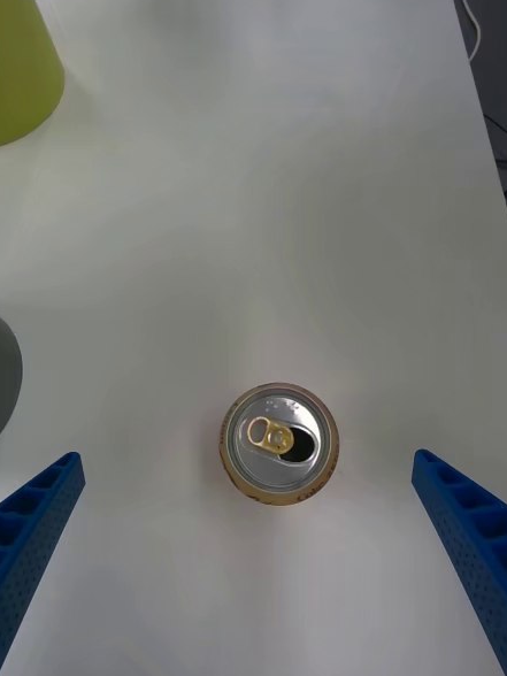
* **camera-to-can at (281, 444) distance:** 0.234 meters
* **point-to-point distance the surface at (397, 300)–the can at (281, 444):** 0.208 meters
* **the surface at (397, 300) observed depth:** 0.388 meters
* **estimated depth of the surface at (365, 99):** 0.464 meters
